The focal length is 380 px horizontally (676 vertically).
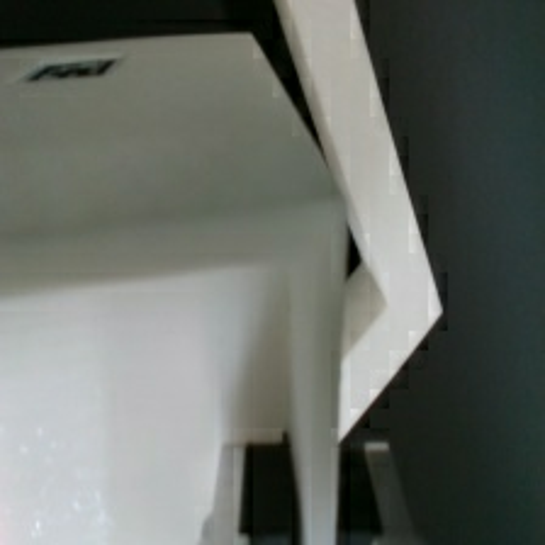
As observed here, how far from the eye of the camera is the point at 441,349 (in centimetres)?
21.4

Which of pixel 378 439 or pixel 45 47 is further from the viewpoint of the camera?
pixel 378 439

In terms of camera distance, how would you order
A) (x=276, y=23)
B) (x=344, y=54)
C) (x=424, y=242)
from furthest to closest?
(x=424, y=242) > (x=276, y=23) > (x=344, y=54)

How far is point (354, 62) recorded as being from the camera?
14.2cm

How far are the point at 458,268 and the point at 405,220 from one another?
0.063 metres

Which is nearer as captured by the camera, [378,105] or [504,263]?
[378,105]

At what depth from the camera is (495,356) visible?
22.3 cm

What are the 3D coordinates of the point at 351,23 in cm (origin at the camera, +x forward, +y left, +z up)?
(13.9, -2.7, 5.0)

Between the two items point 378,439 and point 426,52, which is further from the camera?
point 378,439

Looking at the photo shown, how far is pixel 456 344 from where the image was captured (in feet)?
0.708

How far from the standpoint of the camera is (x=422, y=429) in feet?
0.735

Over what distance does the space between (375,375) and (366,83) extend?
7.4cm

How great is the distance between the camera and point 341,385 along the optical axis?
0.174 meters

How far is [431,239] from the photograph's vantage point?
198 mm

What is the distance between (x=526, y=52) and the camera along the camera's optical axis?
0.187 meters

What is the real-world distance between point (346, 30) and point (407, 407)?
13.1 centimetres

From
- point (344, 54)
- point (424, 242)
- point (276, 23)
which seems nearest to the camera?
point (344, 54)

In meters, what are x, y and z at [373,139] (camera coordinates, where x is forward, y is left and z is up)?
(0.151, -0.038, 0.028)

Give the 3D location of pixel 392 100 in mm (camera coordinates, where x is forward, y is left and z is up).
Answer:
(179, -54, 44)

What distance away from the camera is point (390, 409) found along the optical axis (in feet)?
0.711

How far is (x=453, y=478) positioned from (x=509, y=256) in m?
0.082

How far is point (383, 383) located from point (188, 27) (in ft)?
0.399

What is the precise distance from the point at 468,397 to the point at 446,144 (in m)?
0.090
